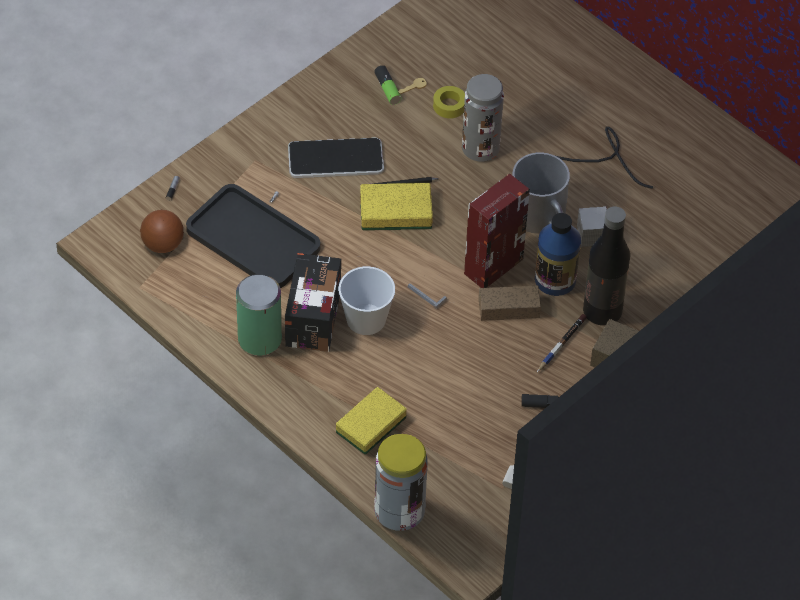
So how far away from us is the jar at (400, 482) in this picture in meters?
3.85 metres.

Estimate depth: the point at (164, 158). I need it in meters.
5.49 metres.

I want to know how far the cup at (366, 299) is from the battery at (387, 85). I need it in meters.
0.43 metres.

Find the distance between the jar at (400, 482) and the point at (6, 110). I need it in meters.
1.99 metres.

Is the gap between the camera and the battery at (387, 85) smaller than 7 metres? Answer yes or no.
Yes.

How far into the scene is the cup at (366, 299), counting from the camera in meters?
4.19 metres.

